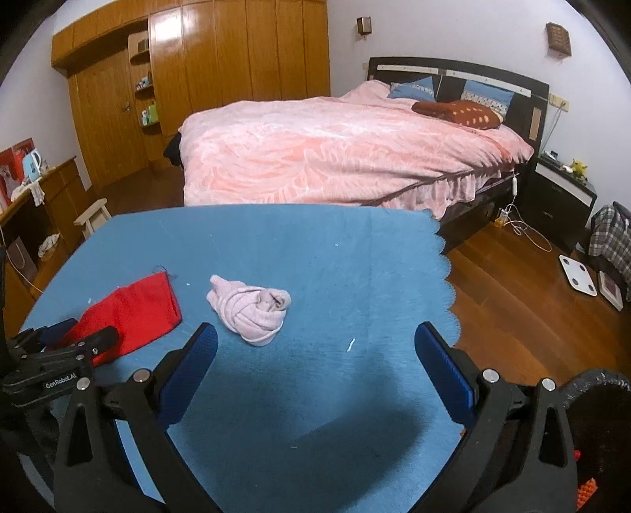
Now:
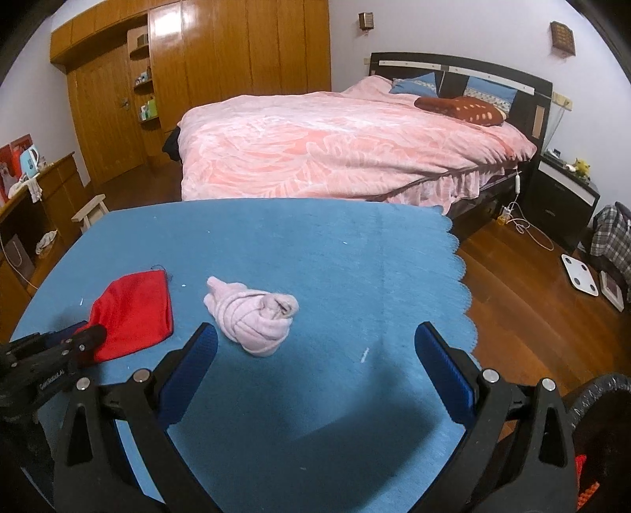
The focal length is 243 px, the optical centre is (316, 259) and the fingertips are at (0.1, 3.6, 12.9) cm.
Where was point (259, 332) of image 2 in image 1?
[256, 323]
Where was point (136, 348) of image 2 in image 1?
[142, 343]
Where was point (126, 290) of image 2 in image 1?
[130, 291]
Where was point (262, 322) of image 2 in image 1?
[258, 314]
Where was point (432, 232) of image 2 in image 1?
[420, 234]
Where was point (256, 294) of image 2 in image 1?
[254, 289]
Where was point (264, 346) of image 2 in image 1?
[261, 335]
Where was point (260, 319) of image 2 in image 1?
[257, 311]
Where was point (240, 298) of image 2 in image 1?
[240, 293]
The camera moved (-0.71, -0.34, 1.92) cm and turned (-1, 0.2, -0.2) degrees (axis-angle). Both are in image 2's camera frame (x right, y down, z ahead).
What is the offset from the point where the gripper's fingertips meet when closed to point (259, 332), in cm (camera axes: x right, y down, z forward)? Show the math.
Match in image 1: (256, 323)
Lens distortion: too large to triangulate
Estimated depth ≈ 13.9 cm
Right of the camera ≈ -3.5 cm
Down from the camera ≈ 4.5 cm
Offset = (right, down, depth) − fingertips = (-3.5, 4.5, 13.9) − (0.1, 3.6, 12.9) = (-3.6, 0.9, 1.0) cm
Between the fingers? maybe
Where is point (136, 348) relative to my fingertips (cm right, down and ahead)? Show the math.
Match in image 1: (142, 343)
Lens distortion: too large to triangulate
Estimated depth ≈ 14.6 cm
Right of the camera ≈ -14.6 cm
Down from the camera ≈ 7.2 cm
Offset = (right, down, depth) − fingertips = (-14.6, 7.2, 14.6) − (0.1, 3.6, 12.9) = (-14.7, 3.6, 1.7) cm
Between the fingers? no
